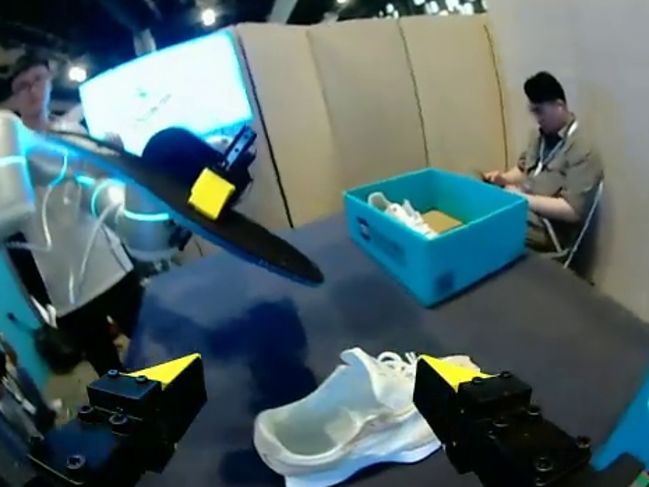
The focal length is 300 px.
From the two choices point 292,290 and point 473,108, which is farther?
point 473,108

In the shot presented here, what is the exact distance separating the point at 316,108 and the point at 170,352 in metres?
2.061

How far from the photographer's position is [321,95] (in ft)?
7.034

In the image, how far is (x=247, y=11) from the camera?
4.435 metres

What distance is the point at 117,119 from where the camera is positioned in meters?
1.354

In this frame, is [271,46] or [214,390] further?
[271,46]

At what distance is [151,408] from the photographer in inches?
2.39

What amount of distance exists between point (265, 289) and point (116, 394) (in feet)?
2.119

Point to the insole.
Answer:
[243,237]

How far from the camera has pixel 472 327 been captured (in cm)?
44.7

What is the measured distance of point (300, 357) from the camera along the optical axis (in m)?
0.475

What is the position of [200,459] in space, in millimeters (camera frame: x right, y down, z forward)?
(-173, 306, 306)

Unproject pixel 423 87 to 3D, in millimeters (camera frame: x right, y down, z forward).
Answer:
(865, -1349, 2184)

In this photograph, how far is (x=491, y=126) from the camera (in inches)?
87.89

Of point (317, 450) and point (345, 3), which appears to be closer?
point (317, 450)

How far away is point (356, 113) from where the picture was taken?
223.7 centimetres

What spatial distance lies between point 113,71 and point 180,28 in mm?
4256

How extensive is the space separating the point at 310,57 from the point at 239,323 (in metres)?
2.148
